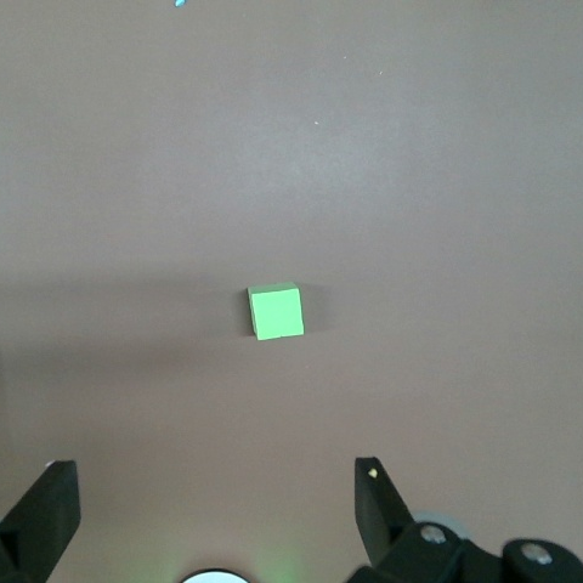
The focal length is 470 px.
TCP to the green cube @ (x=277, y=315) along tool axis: 42.0cm.
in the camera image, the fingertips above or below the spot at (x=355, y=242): Below.
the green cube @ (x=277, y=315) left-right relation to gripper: Right.
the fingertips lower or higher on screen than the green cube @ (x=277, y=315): Lower.
